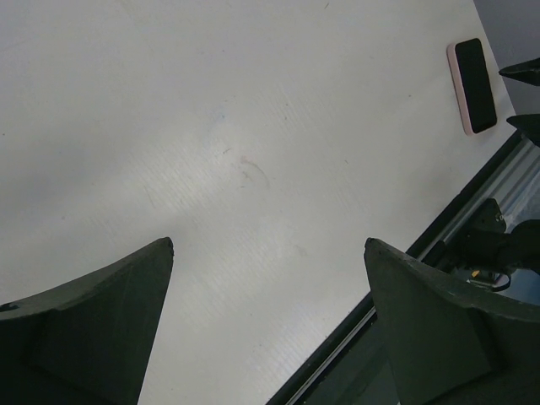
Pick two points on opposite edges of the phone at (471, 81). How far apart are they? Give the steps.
True size ~ 14.3 cm
Endpoints: (463, 43), (482, 131)
Apparent size = sqrt((482 - 463)**2 + (131 - 43)**2) = 90 px
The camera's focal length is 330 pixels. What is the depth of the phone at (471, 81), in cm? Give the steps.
Distance from the camera = focal length * true size / apparent size = 330 * 14.3 / 90 = 52.4 cm
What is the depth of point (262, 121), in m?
0.381
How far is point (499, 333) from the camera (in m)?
0.061
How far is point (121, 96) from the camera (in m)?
0.316
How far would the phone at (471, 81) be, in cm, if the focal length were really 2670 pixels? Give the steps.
Distance from the camera = focal length * true size / apparent size = 2670 * 14.3 / 90 = 424.2 cm
